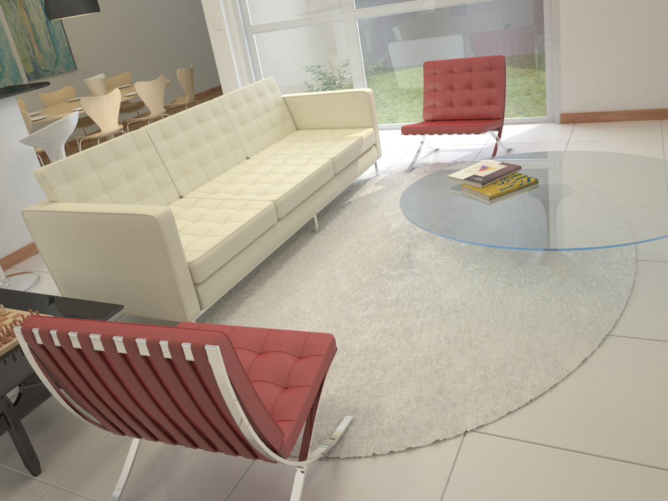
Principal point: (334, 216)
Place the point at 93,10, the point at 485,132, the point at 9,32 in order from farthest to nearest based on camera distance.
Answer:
the point at 9,32 → the point at 93,10 → the point at 485,132

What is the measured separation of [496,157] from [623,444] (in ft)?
6.62

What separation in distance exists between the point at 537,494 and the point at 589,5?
4.42m

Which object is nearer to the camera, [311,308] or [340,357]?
[340,357]

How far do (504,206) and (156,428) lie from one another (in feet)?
6.26

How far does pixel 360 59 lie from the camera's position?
6.12 metres

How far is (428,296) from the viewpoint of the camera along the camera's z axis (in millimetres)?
2976

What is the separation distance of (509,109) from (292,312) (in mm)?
3617

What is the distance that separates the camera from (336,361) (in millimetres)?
2589

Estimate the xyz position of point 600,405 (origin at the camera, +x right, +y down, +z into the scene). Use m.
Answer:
(0.97, 0.69, 2.10)

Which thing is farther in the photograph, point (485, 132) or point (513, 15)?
point (513, 15)

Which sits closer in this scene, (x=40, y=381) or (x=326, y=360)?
(x=326, y=360)

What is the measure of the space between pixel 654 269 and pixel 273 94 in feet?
10.4

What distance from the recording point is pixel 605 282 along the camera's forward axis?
111 inches

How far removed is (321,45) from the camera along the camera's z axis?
6263 mm

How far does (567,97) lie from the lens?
5328 millimetres

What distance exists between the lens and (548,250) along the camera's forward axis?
7.91ft

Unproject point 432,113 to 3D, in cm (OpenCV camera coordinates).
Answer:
(85, -89, 499)

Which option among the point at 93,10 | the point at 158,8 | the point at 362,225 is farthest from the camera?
the point at 158,8

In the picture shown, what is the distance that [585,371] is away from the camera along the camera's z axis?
228 cm

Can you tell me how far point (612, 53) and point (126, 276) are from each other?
4.42 metres

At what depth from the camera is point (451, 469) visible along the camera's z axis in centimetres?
195

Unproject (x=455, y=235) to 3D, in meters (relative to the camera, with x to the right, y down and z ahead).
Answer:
(0.56, 0.09, 2.67)
